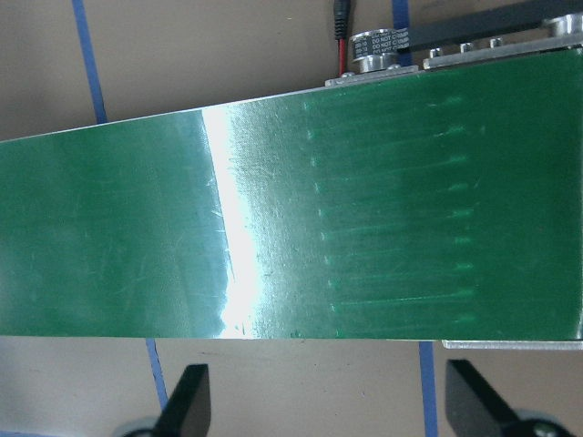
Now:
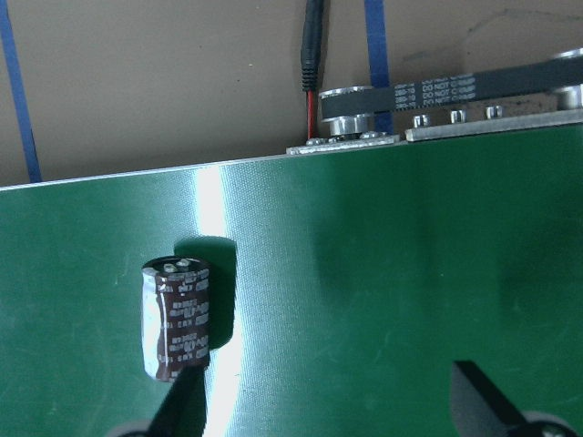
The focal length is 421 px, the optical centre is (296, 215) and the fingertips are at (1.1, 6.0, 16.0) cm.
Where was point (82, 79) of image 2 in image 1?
[143, 38]
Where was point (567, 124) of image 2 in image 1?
[554, 48]
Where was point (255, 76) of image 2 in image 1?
[293, 28]
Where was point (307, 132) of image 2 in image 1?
[339, 73]
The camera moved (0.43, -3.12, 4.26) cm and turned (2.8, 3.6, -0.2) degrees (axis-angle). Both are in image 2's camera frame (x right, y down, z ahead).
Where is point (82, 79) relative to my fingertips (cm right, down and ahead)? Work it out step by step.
Match in image 1: (143, 38)
Lens distortion: small
With the camera's turn undone = (143, 38) rotated by (-2.8, -3.6, 0.2) degrees = (116, 57)
Disparity in x = 116 − 82 = 34 px
Pixels from centre = 116 − 296 = -180 px
Depth = (focal length × move right − pixels from centre × move ahead) ÷ disparity = (421 × 0.43 − (-180) × 4.26) ÷ 34 = (181.03 − (-766.8)) ÷ 34 = 947.83 ÷ 34 = 27.9 cm
Right of the camera = (x − centre x) × depth ÷ focal length = (82 − 296) × 27.9 ÷ 421 = -14.2 cm
Down from the camera = (y − centre y) × depth ÷ focal length = (79 − 215) × 27.9 ÷ 421 = -9.0 cm
Offset = (right, down, depth) − fingertips = (-14.2, -9.0, 27.9) − (1.1, 6.0, 16.0) = (-15.3, -15.0, 11.9) cm
Between the fingers? no
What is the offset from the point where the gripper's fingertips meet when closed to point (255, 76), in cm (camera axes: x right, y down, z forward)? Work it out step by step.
Match in image 1: (293, 28)
Lens distortion: small
With the camera's turn undone = (293, 28) rotated by (-2.8, -3.6, 0.2) degrees = (267, 52)
Disparity in y = 52 − 76 = -24 px
Pixels from centre = 52 − 215 = -163 px
Depth = (focal length × move down − pixels from centre × move ahead) ÷ disparity = (421 × (-3.12) − (-163) × 4.26) ÷ (-24) = (-1313.52 − (-694.38)) ÷ (-24) = -619.14 ÷ (-24) = 25.8 cm
Right of the camera = (x − centre x) × depth ÷ focal length = (255 − 296) × 25.8 ÷ 421 = -2.5 cm
Down from the camera = (y − centre y) × depth ÷ focal length = (76 − 215) × 25.8 ÷ 421 = -8.5 cm
Offset = (right, down, depth) − fingertips = (-2.5, -8.5, 25.8) − (1.1, 6.0, 16.0) = (-3.6, -14.5, 9.8) cm
Between the fingers? no
